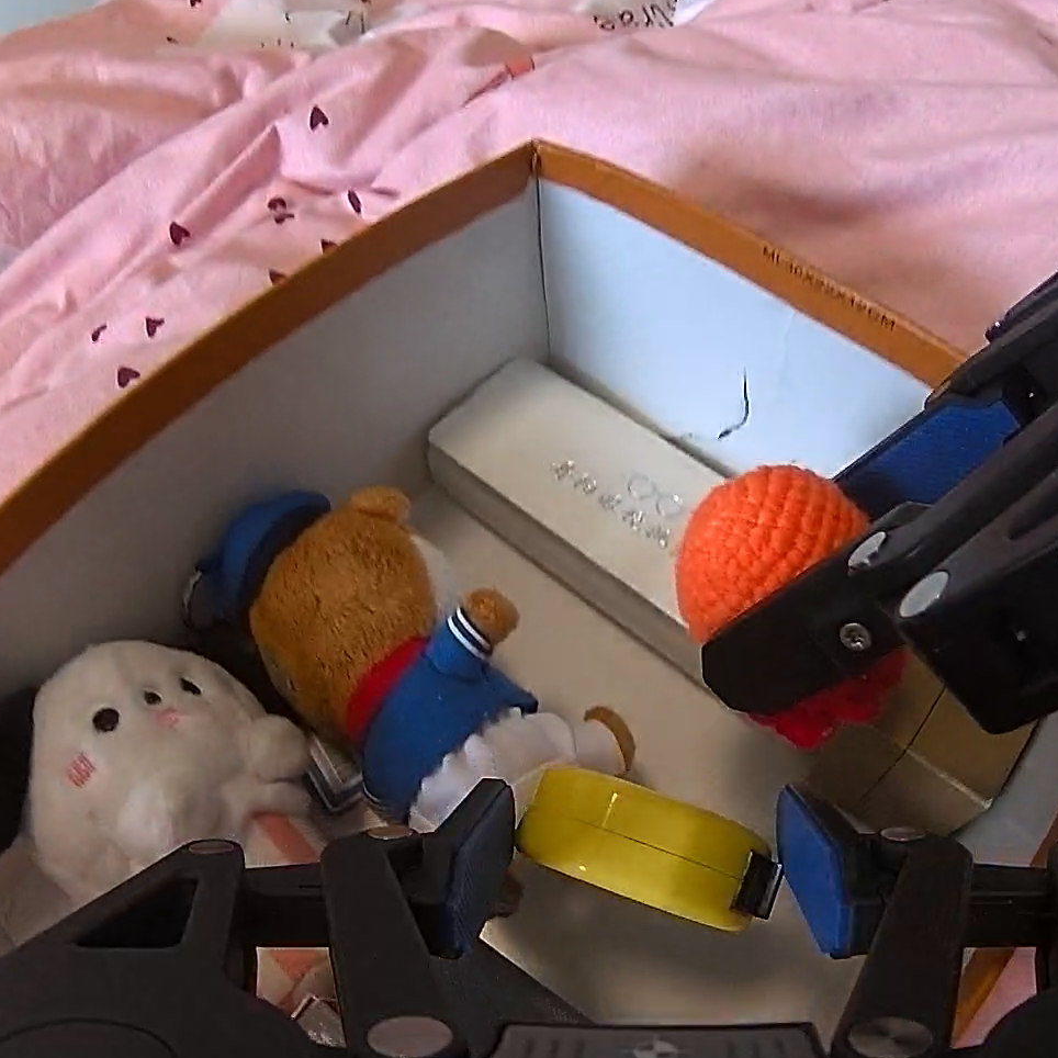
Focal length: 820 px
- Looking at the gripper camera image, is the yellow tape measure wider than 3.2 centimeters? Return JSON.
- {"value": false}
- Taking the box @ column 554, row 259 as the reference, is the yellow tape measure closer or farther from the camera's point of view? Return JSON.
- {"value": "closer"}
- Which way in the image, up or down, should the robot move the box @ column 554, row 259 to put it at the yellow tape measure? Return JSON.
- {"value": "down"}
